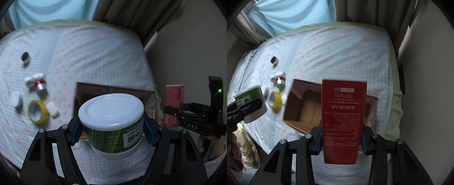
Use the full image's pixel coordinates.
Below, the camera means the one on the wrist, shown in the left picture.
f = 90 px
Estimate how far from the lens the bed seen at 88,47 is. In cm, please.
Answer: 42.1 centimetres
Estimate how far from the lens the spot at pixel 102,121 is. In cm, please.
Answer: 7.1 centimetres
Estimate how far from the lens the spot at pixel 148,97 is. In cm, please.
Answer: 33.9 centimetres
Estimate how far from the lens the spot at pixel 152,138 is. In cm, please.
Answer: 6.4 centimetres
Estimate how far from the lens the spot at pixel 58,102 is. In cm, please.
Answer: 29.1 centimetres
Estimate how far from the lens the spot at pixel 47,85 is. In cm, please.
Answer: 29.1 centimetres
